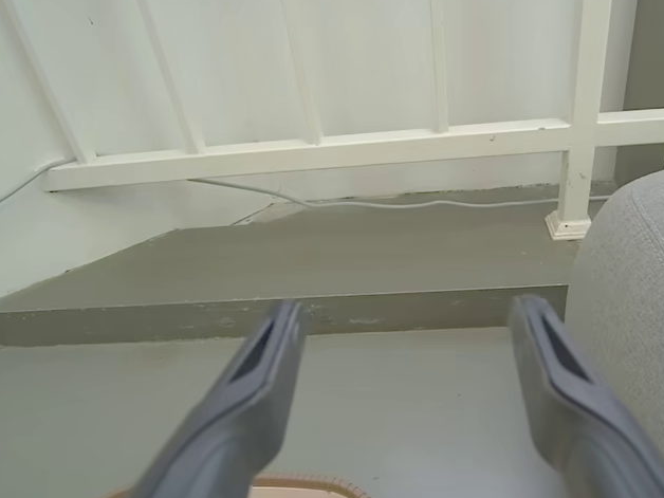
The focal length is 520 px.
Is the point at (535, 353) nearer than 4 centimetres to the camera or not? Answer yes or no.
No.
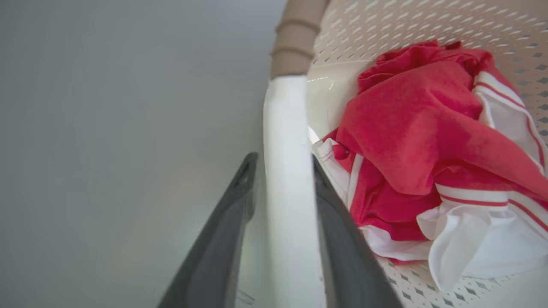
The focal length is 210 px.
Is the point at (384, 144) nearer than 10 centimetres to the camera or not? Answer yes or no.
No.
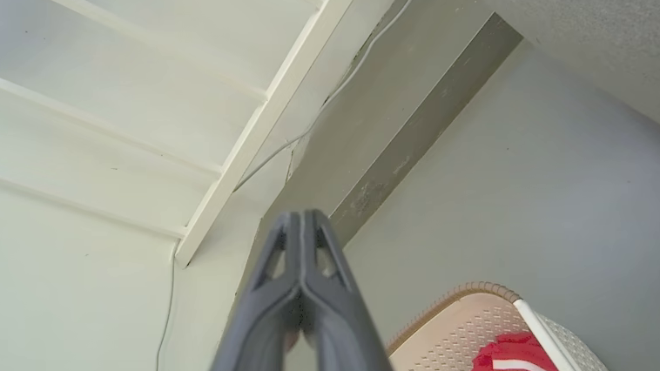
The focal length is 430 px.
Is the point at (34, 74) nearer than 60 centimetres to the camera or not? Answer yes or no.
No.
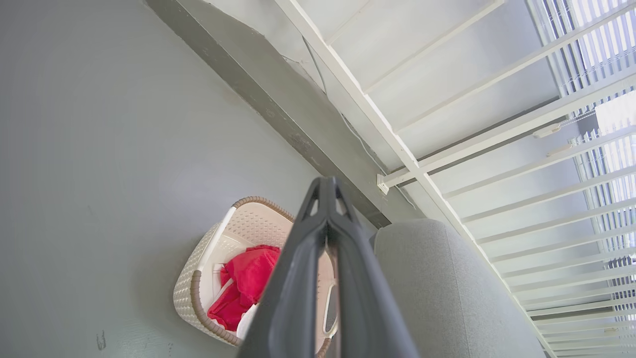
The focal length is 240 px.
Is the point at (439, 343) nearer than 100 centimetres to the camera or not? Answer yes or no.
Yes.
